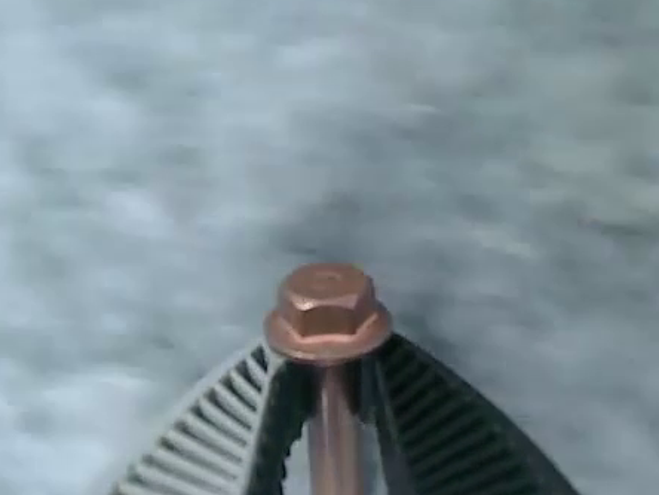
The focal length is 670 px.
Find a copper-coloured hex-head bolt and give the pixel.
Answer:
[336,427]

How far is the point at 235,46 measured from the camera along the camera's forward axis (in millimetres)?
122

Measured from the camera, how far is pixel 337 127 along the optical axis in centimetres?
12.4

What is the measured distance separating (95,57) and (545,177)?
84 mm

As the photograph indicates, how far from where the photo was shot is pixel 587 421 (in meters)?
0.13

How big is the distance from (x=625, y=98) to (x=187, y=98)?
8.1 cm

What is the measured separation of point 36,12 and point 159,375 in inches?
2.67

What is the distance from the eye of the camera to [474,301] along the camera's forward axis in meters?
0.13

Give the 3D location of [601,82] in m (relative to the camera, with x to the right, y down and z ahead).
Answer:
(0.051, -0.031, 0.123)

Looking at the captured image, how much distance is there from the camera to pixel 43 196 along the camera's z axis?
0.13m

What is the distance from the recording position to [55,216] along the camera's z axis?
0.415 feet

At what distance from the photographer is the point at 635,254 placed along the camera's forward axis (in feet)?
0.42

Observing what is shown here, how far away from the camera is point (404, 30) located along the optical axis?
0.12 meters

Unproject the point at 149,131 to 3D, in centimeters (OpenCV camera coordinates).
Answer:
(-3.2, -2.1, 12.4)

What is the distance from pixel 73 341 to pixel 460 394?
0.07 metres
